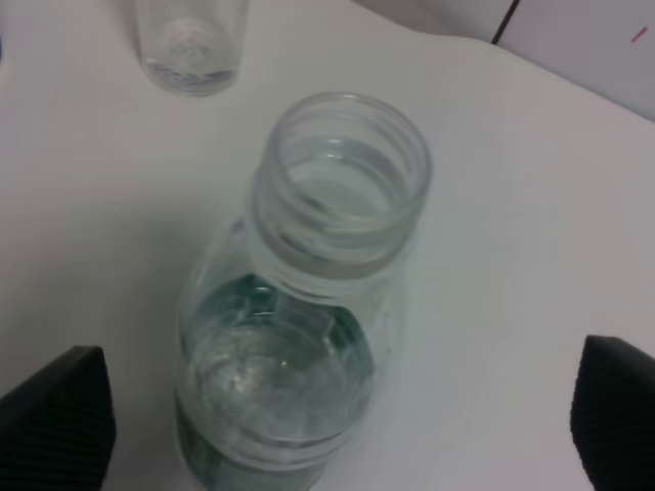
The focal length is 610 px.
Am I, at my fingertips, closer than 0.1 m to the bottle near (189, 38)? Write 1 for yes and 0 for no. 0
